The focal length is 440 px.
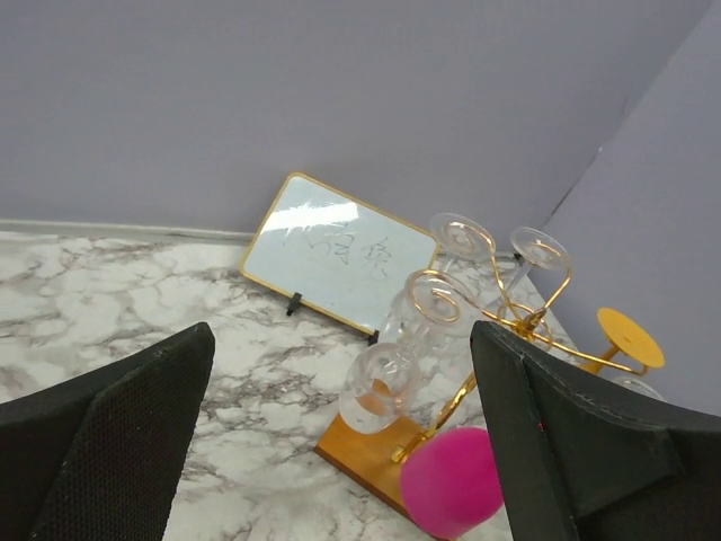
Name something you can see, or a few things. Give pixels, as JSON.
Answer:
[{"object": "pink glass", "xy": [451, 482]}, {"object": "clear glass", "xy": [381, 390]}]

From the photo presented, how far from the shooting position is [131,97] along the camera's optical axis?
0.619 meters

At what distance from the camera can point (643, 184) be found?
2.821ft

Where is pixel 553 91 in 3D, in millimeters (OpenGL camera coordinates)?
(349, 340, -808)

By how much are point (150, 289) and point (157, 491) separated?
646 millimetres

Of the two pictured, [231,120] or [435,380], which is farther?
[435,380]

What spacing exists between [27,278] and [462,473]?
2.120 feet

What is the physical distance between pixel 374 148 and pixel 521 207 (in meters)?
0.419

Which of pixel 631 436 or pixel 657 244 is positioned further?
pixel 657 244

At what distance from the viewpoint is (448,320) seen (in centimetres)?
34.9

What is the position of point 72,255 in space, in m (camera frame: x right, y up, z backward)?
(-0.456, 0.033, -0.682)

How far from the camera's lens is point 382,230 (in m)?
0.786

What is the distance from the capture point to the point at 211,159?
0.722 meters

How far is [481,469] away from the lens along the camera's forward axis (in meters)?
0.348

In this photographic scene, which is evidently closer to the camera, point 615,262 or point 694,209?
point 694,209

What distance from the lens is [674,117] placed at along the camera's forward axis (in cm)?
80.7

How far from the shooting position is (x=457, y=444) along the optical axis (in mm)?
366

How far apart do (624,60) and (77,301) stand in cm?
100.0
